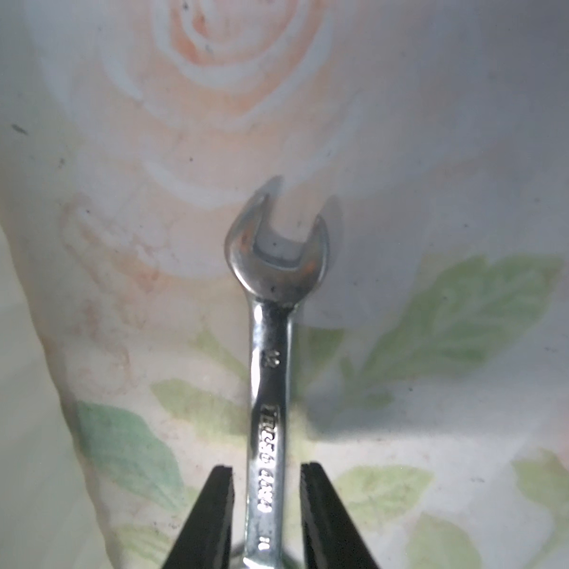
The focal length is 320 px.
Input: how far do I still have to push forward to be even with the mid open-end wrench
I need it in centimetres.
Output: Approximately 1.7 centimetres.
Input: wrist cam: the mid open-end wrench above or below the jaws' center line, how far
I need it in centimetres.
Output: Up: 5.1 centimetres.
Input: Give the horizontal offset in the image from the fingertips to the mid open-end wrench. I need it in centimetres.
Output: Right: 0.5 centimetres.
